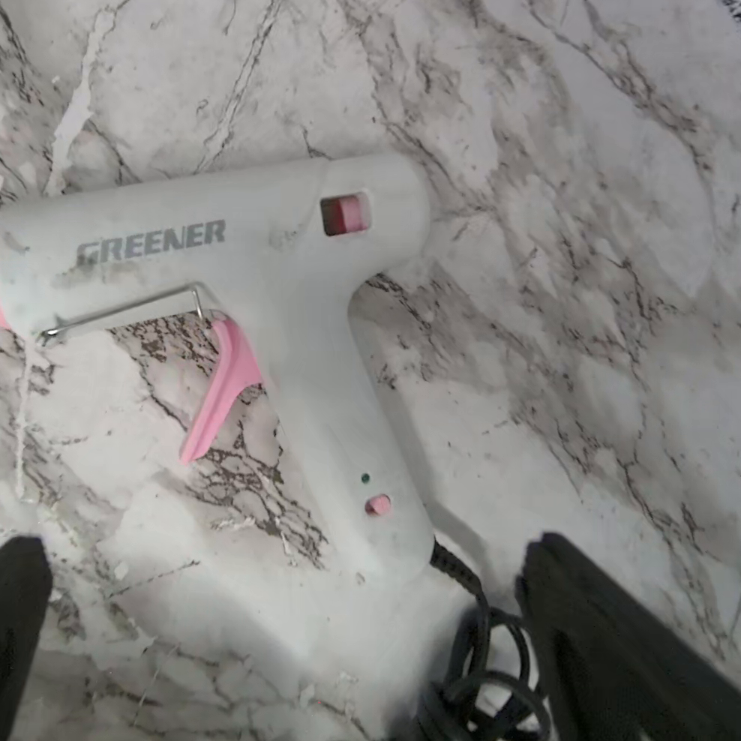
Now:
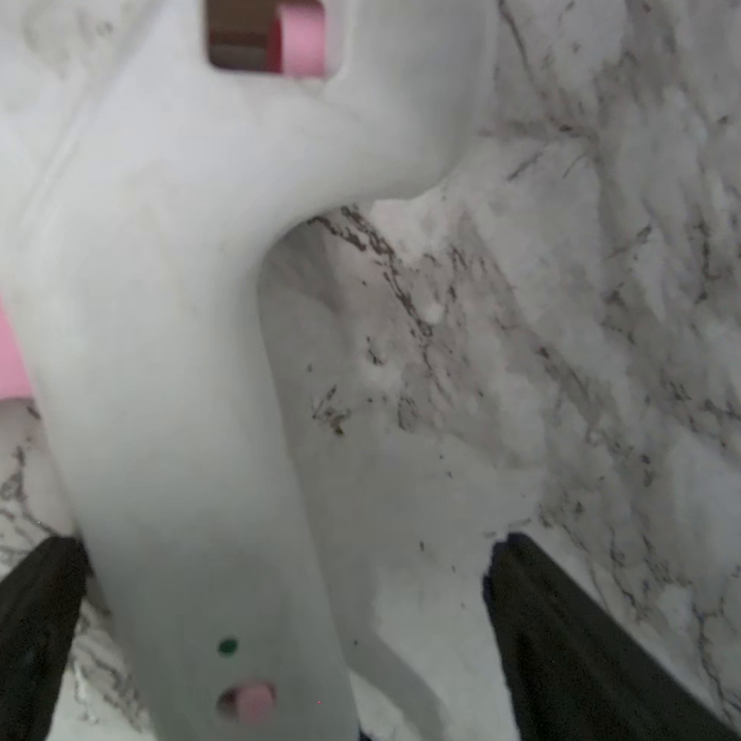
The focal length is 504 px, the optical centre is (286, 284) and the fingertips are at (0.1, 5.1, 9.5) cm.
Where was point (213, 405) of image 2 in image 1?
[341, 366]
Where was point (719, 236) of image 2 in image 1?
[576, 245]
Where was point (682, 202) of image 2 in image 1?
[551, 231]
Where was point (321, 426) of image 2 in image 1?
[383, 385]
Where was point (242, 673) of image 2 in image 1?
[374, 491]
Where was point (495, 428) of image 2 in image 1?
[475, 372]
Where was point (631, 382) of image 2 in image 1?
[546, 334]
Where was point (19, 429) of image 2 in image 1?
[239, 412]
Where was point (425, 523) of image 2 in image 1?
[449, 431]
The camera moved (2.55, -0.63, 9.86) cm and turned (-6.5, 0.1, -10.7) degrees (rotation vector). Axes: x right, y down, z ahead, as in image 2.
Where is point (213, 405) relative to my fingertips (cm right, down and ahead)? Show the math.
In image 1: (341, 366)
Lens distortion: small
With the camera's turn undone = (341, 366) rotated by (6.5, -0.1, 10.7) degrees = (329, 317)
Disparity in x = 329 − 213 = 116 px
Pixels from centre = 329 − 286 = 43 px
Depth = (focal length × move right − pixels from centre × move ahead) / disparity = (504 × 2.55 − 43 × 9.86) / 116 = (1285.2 − 423.98) / 116 = 861.22 / 116 = 7.4 cm
Right of the camera = (x − centre x) × depth / focal length = (213 − 286) × 7.4 / 504 = -1.1 cm
Down from the camera = (y − centre y) × depth / focal length = (405 − 284) × 7.4 / 504 = 1.8 cm
From the fingertips = (right, down, depth) − fingertips = (-1.1, 1.8, 7.4) − (0.1, 5.1, 9.5) = (-1.2, -3.3, -2.1) cm
Would the fingertips close on that exact spot? no
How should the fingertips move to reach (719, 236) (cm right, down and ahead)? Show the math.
In image 1: (576, 245)
Lens distortion: small
With the camera's turn undone = (576, 245) rotated by (6.5, -0.1, 10.7) degrees = (585, 242)
Disparity in x = 585 − 719 = -134 px
Pixels from centre = 585 − 286 = 299 px
Depth = (focal length × move right − pixels from centre × move ahead) / disparity = (504 × 2.55 − 299 × 9.86) / (-134) = (1285.2 − 2948.14) / (-134) = -1662.94 / (-134) = 12.4 cm
Right of the camera = (x − centre x) × depth / focal length = (719 − 286) × 12.4 / 504 = 10.7 cm
Down from the camera = (y − centre y) × depth / focal length = (236 − 284) × 12.4 / 504 = -1.2 cm
From the fingertips = (right, down, depth) − fingertips = (10.7, -1.2, 12.4) − (0.1, 5.1, 9.5) = (10.6, -6.3, 2.9) cm
Would the fingertips close on that exact spot? no
